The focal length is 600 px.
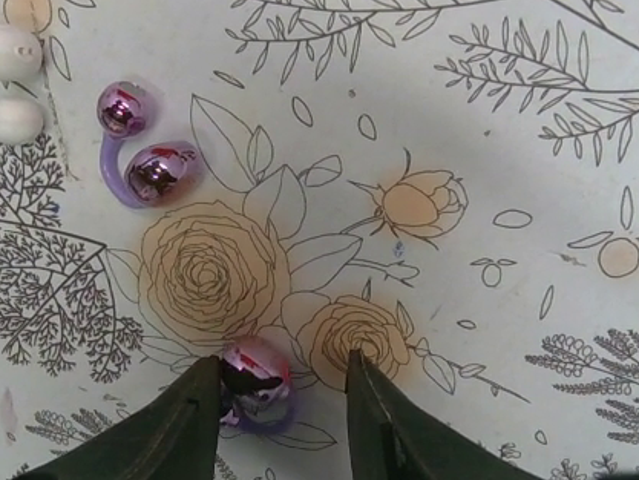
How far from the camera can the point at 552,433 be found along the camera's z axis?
15.1 centimetres

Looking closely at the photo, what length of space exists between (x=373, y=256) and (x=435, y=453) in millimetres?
68

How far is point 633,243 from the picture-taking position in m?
0.140

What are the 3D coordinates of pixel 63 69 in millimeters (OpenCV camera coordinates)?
(-63, -42, 148)

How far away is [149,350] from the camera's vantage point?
0.527 ft

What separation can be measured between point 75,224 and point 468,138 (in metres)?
0.101

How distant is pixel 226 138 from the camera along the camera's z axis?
147 millimetres

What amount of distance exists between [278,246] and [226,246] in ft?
0.044

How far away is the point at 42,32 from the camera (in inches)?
5.78

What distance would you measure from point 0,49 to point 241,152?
0.191 ft

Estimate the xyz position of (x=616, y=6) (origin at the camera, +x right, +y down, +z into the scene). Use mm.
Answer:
(61, -48, 132)

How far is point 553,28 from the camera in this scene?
134 mm

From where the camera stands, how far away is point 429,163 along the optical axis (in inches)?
5.60

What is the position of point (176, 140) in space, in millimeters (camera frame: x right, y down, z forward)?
(-35, -24, 148)

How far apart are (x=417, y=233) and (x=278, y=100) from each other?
45mm

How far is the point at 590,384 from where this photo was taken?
148 mm

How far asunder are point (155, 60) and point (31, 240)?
5.9cm

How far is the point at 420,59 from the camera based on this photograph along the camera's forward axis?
13.8 centimetres
